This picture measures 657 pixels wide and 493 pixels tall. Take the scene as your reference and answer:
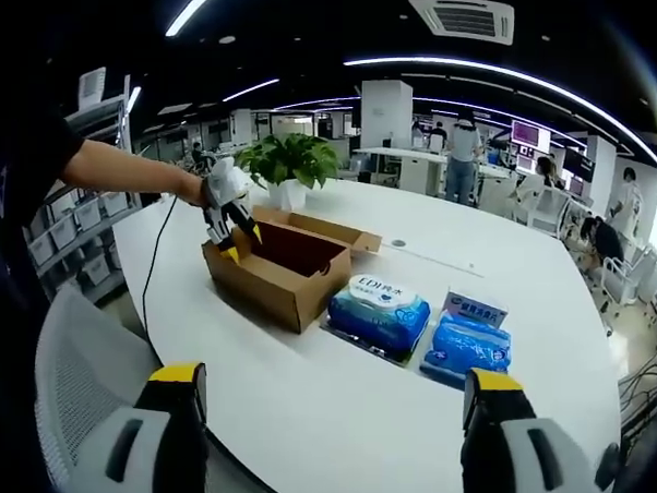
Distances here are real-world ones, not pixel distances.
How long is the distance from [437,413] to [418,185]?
3.270m

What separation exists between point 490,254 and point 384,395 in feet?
1.762

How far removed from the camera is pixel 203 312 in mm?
393

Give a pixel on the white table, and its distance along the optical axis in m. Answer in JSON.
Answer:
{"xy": [336, 405], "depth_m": 0.242}

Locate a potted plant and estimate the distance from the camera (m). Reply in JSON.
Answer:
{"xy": [293, 165], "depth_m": 0.756}

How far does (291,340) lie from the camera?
0.340 metres

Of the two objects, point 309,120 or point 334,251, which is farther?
point 309,120

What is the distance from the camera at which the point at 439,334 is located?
27.1 centimetres

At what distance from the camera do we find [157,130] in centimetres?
444.8

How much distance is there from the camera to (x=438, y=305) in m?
0.397

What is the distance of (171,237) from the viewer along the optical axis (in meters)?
0.727

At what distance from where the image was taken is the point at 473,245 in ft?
1.983

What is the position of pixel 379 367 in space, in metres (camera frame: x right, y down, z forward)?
(0.072, 0.172, 0.292)

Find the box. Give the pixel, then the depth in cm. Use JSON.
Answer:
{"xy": [282, 274], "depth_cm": 50.1}

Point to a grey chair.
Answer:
(85, 383)

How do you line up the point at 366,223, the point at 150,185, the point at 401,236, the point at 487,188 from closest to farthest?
the point at 150,185 < the point at 401,236 < the point at 366,223 < the point at 487,188

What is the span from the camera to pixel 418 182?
3049 millimetres

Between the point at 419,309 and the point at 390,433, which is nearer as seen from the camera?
the point at 390,433

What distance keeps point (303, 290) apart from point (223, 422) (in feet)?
0.735

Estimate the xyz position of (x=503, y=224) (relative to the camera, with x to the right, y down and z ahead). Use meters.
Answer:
(0.750, -0.111, 0.780)

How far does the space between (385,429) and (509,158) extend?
5.916m
